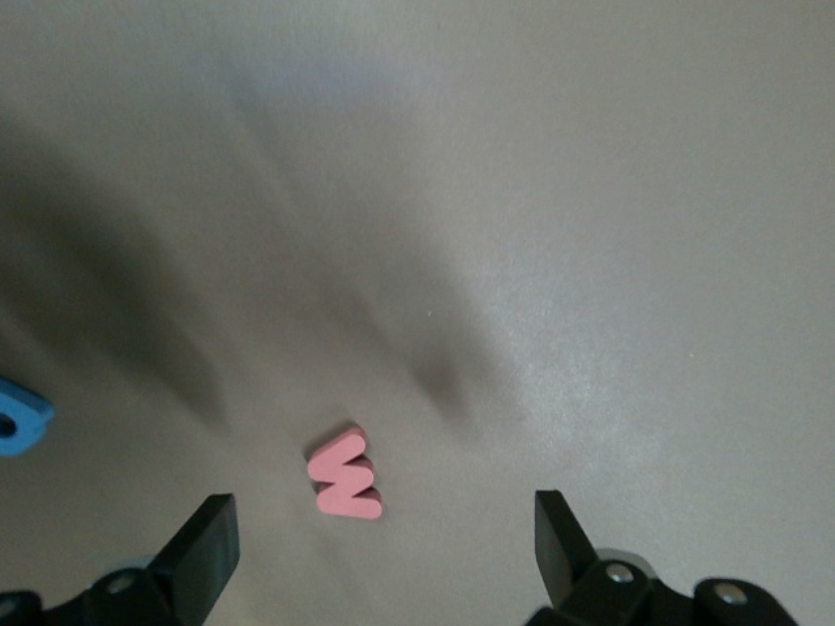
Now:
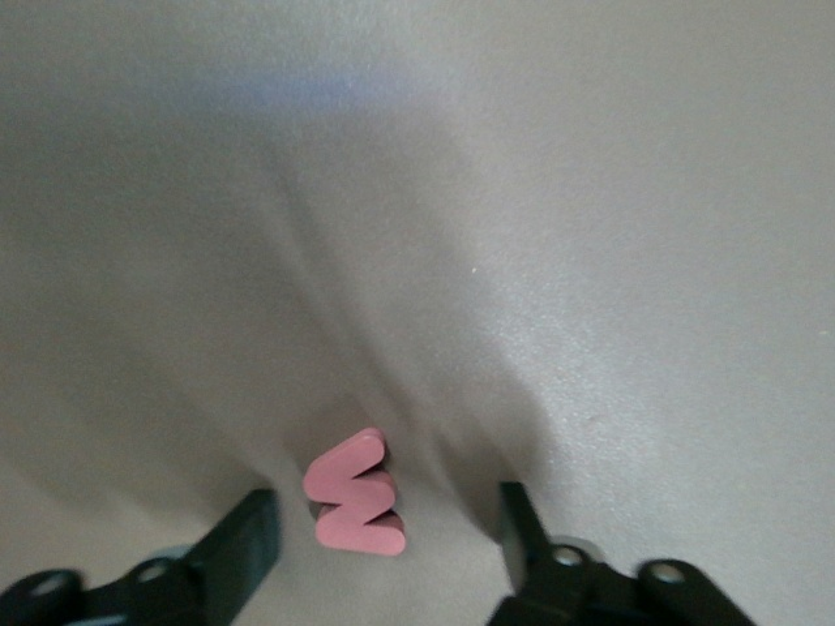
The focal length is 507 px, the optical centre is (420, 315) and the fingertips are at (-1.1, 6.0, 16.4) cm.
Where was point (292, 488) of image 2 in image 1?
[299, 471]
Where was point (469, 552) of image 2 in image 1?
[430, 515]
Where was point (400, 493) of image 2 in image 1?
[378, 474]
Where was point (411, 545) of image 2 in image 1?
[387, 511]
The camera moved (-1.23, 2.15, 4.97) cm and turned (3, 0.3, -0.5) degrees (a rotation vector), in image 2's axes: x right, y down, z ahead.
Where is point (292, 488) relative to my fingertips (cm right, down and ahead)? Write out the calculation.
Same point in image 1: (299, 471)
Lens distortion: small
With the camera's turn undone = (299, 471) rotated by (-3, -0.3, 0.5) degrees = (293, 500)
Parallax in y = 500 - 488 = 12 px
Pixels from centre = 500 - 315 = 185 px
Depth = (focal length · move down - pixels from centre · move ahead) / parallax = (507 · 2.15 - 185 · 4.97) / 12 = (1090.05 - 919.45) / 12 = 170.6 / 12 = 14.2 cm
Right of the camera = (x - centre x) · depth / focal length = (292 - 420) · 14.2 / 507 = -3.6 cm
Down from the camera = (y - centre y) · depth / focal length = (488 - 315) · 14.2 / 507 = 4.8 cm
Offset = (right, down, depth) - fingertips = (-3.6, 4.8, 14.2) - (-1.1, 6.0, 16.4) = (-2.5, -1.2, -2.2) cm
Between the fingers? maybe
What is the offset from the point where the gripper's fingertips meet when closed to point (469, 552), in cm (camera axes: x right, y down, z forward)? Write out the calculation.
Same point in image 1: (430, 515)
Lens distortion: small
With the camera's turn undone = (430, 515) rotated by (-3, -0.3, 0.5) degrees = (426, 546)
Parallax in x = 426 - 469 = -43 px
Pixels from centre = 426 - 420 = 6 px
Depth = (focal length · move right - pixels from centre · move ahead) / parallax = (507 · (-1.23) - 6 · 4.97) / (-43) = (-623.61 - 29.82) / (-43) = -653.43 / (-43) = 15.2 cm
Right of the camera = (x - centre x) · depth / focal length = (469 - 420) · 15.2 / 507 = 1.5 cm
Down from the camera = (y - centre y) · depth / focal length = (552 - 315) · 15.2 / 507 = 7.1 cm
Offset = (right, down, depth) - fingertips = (1.5, 7.1, 15.2) - (-1.1, 6.0, 16.4) = (2.6, 1.1, -1.2) cm
Between the fingers? maybe
